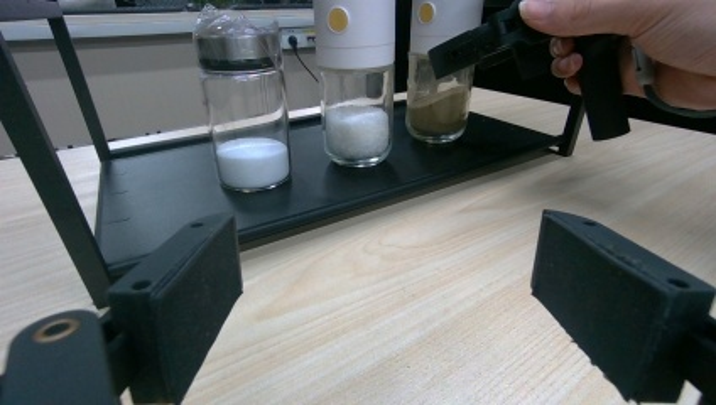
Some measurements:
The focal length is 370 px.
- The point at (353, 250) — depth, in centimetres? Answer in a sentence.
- In this image, the depth of the point at (353, 250) is roughly 22.3 centimetres.
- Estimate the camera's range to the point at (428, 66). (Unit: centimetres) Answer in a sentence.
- The range from the camera to the point at (428, 66) is 31.6 centimetres.
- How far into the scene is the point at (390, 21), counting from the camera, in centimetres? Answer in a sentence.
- From where the picture was taken, the point at (390, 21) is about 25.9 centimetres away.
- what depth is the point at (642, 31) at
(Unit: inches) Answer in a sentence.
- The point at (642, 31) lies at roughly 8.0 inches from the camera.
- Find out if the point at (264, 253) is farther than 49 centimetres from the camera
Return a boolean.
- false
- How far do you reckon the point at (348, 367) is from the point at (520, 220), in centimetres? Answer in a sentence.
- Measured point to point, the point at (348, 367) and the point at (520, 220) are 16.3 centimetres apart.
